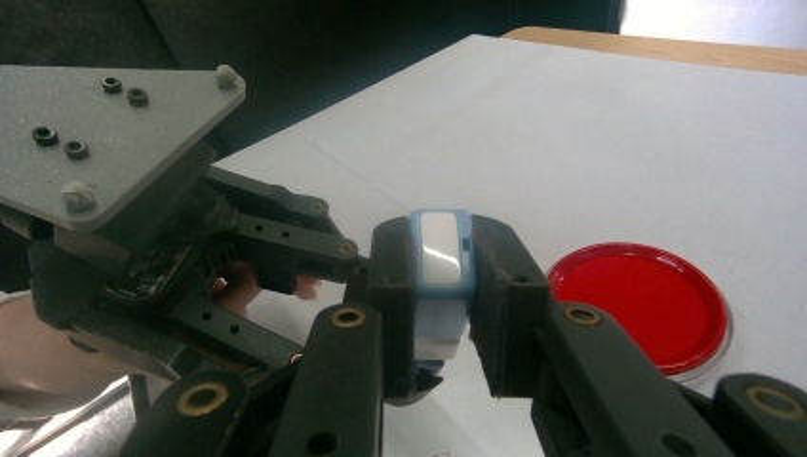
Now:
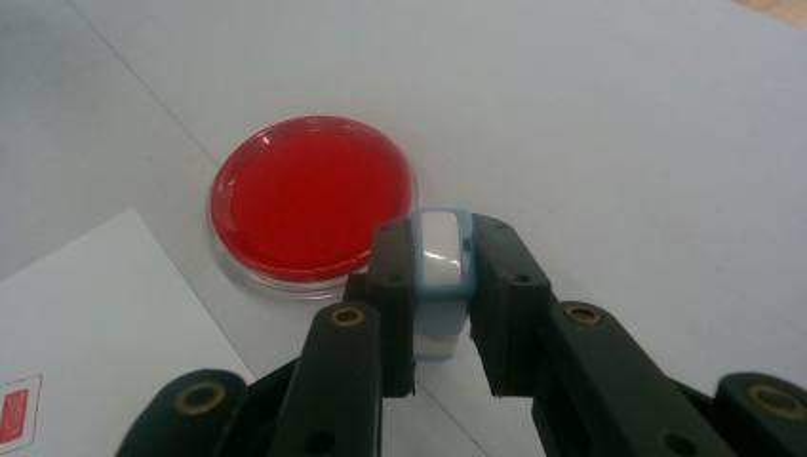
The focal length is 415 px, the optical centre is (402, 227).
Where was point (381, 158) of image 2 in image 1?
[676, 272]
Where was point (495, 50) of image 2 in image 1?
[726, 174]
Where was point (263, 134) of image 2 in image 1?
[566, 260]
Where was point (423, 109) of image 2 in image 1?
[680, 229]
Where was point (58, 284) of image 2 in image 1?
hidden
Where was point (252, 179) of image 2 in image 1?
[569, 295]
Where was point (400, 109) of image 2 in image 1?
[659, 231]
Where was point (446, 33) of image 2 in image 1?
[671, 166]
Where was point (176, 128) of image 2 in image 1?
hidden
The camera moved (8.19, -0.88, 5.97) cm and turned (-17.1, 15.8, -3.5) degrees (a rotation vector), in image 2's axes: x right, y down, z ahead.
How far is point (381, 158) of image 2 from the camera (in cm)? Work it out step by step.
Match in image 1: (676, 272)
Lens distortion: small
Corrected for the turn = (676, 272) rotated by (17.1, -15.8, 3.5) degrees = (536, 160)
Shift in x = 536 - 381 = 155 px
Pixels from centre = 536 - 402 = 134 px
Depth = (focal length · move right - pixels from centre · move ahead) / shift = (415 · 8.19 - 134 · 5.97) / 155 = (3398.85 - 799.98) / 155 = 2598.87 / 155 = 16.8 cm
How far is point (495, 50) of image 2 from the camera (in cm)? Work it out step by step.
Match in image 1: (726, 174)
Lens distortion: small
Corrected for the turn = (726, 174) rotated by (17.1, -15.8, 3.5) degrees = (592, 74)
Shift in x = 592 - 495 = 97 px
Pixels from centre = 592 - 402 = 190 px
Depth = (focal length · move right - pixels from centre · move ahead) / shift = (415 · 8.19 - 190 · 5.97) / 97 = (3398.85 - 1134.3) / 97 = 2264.55 / 97 = 23.3 cm
